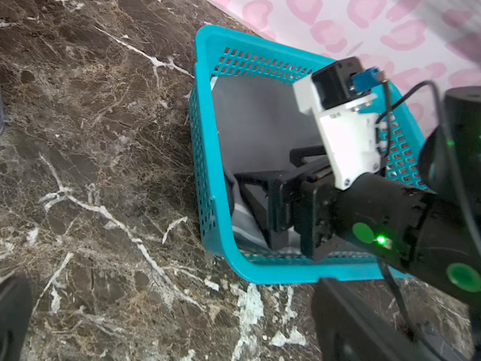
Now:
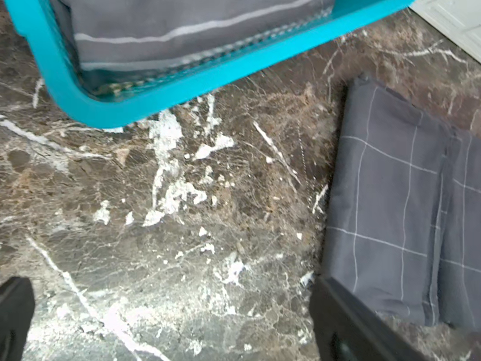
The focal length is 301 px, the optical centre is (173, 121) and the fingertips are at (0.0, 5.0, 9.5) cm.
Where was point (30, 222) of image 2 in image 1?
[133, 341]
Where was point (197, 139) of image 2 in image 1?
[275, 325]
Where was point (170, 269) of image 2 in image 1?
out of view
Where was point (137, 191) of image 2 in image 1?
[218, 354]
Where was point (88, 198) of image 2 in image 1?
[180, 340]
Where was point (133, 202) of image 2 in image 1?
out of view
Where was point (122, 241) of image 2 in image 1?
out of view
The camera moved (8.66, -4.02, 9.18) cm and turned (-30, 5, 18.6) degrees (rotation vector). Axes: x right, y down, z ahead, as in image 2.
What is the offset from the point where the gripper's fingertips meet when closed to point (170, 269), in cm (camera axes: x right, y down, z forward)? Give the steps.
Match in image 1: out of view, so can't triangulate
Estimated depth ≈ 27.1 cm
Right of the camera ≈ -0.2 cm
Down from the camera ≈ 12.5 cm
Offset = (right, down, depth) - fingertips = (-0.2, 12.5, 27.1) - (0.0, 5.0, 9.5) = (-0.2, 7.5, 17.6) cm
If I closed now, would that point be between the fingertips? no
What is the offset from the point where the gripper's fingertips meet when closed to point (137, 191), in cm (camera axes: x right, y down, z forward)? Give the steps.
Match in image 1: (218, 354)
Lens distortion: small
Without the rotation = (218, 354) rotated by (30, -5, -18.6) degrees = (220, 147)
Shift in x = 220 - 137 = 83 px
Pixels from centre = 220 - 173 = 47 px
Depth = (focal length × move right - pixels from centre × move ahead) / shift = (301 × 8.66 - 47 × 9.18) / 83 = (2606.66 - 431.46) / 83 = 2175.2 / 83 = 26.2 cm
Right of the camera ≈ -3.1 cm
Down from the camera ≈ 5.8 cm
Offset = (right, down, depth) - fingertips = (-3.1, 5.8, 26.2) - (0.0, 5.0, 9.5) = (-3.1, 0.8, 16.7) cm
If I closed now, would that point be between the fingertips? no
